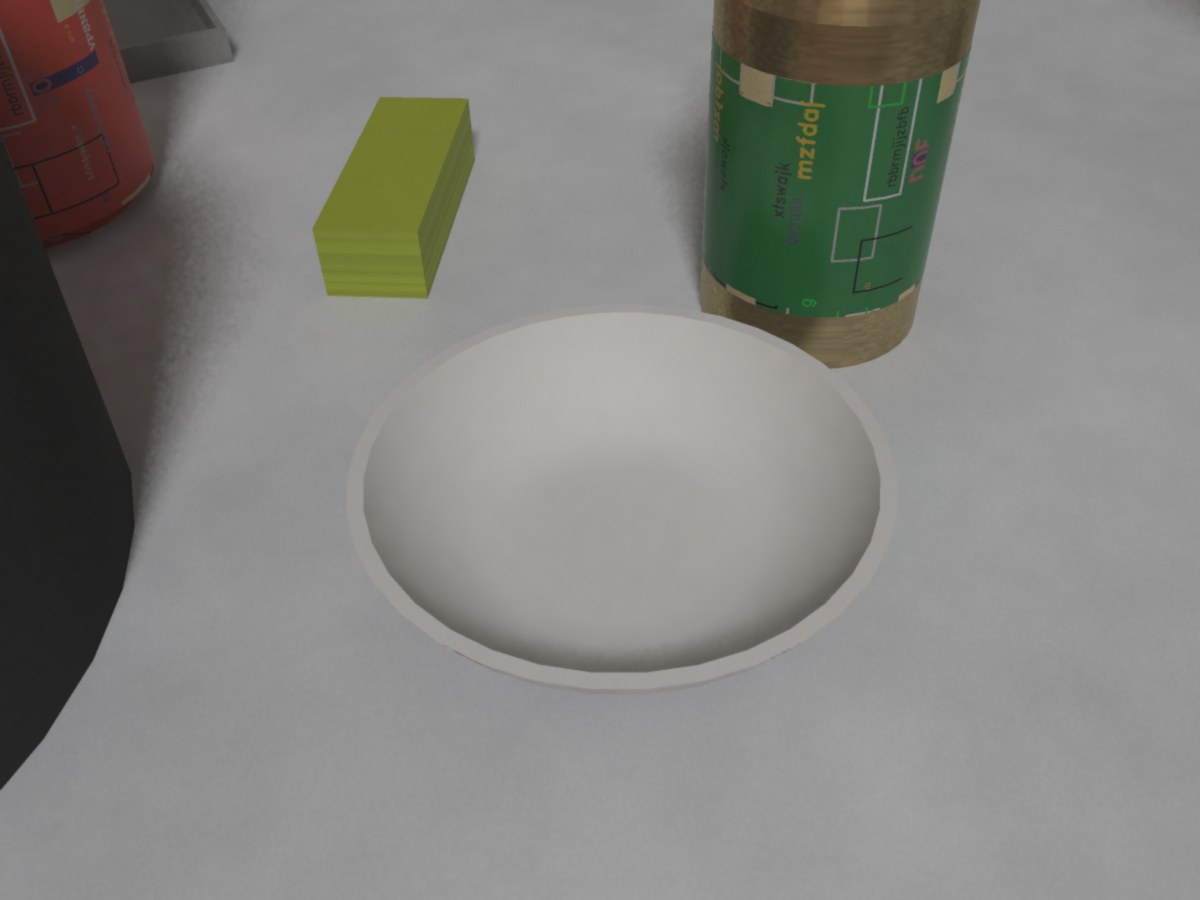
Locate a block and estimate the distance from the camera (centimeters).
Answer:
(396, 199), 28.4 centimeters

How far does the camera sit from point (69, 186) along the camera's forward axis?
0.974 feet

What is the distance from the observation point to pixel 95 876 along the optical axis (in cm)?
17.3

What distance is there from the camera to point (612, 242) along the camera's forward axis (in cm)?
30.4

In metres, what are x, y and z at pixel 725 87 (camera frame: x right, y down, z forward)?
(0.026, -0.076, 0.231)

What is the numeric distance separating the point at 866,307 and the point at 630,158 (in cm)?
11.6

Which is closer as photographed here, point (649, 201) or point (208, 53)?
point (649, 201)

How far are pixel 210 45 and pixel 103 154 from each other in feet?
0.356

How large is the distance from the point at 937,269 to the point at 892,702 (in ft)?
0.456

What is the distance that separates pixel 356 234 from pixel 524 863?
0.535 ft

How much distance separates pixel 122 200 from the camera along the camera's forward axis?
31.2cm

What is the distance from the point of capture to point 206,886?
171 mm

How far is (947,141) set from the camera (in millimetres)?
235

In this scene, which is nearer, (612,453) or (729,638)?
(729,638)

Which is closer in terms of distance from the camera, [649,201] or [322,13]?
[649,201]

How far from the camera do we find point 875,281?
0.247 m

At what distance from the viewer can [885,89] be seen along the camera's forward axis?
21.5 centimetres

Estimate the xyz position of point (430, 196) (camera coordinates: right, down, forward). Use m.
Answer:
(-0.044, -0.065, 0.285)
